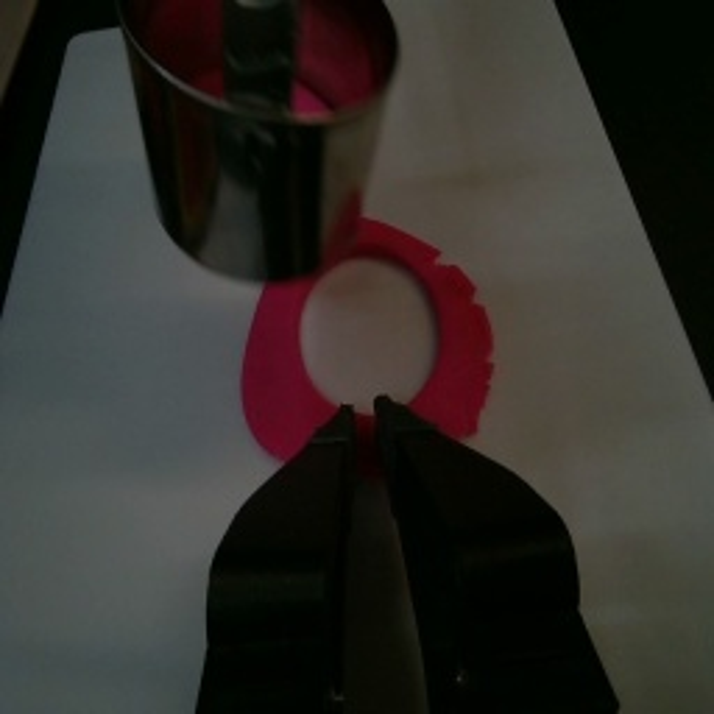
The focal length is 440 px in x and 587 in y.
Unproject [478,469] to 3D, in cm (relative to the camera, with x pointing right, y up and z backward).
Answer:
(2.6, -1.7, -9.4)

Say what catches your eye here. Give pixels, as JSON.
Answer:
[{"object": "pink dough ring", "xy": [422, 308]}, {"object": "white cutting board", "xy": [112, 363]}]

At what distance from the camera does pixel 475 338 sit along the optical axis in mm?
153

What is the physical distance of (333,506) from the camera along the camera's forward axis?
0.285 ft

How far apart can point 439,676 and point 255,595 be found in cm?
5.1

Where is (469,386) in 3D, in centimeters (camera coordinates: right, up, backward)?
(3.7, -0.6, -14.7)

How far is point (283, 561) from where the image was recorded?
7.2 cm

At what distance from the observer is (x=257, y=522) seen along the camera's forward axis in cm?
8.1

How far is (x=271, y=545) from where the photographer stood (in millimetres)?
75

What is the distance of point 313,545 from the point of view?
0.245 feet

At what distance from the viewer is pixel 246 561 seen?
72 millimetres

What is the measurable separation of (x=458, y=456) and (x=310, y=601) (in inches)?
1.81

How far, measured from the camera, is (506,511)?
0.079 meters
